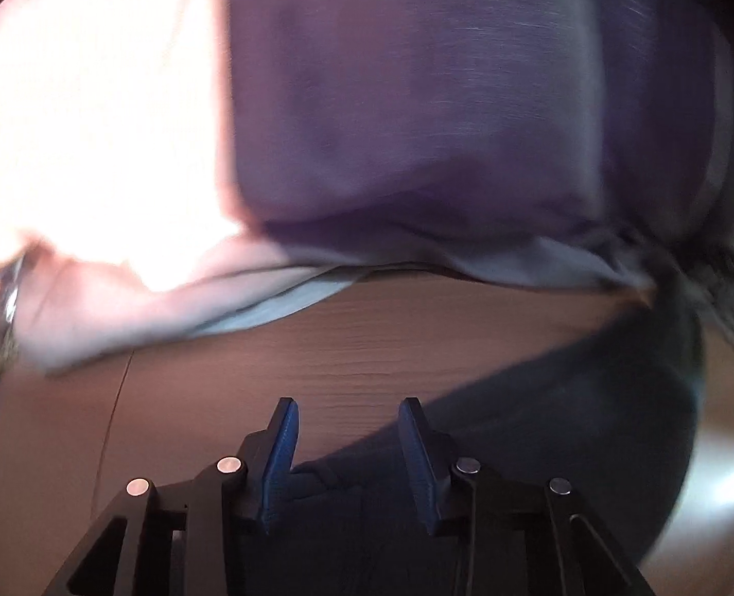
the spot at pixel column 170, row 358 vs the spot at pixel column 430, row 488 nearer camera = spot at pixel column 430, row 488
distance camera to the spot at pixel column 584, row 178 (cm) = 19.0
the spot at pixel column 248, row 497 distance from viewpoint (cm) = 6.0
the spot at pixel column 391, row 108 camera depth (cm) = 15.0
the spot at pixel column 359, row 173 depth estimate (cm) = 18.8
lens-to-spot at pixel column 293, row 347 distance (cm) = 23.7
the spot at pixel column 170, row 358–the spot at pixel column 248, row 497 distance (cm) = 21.5
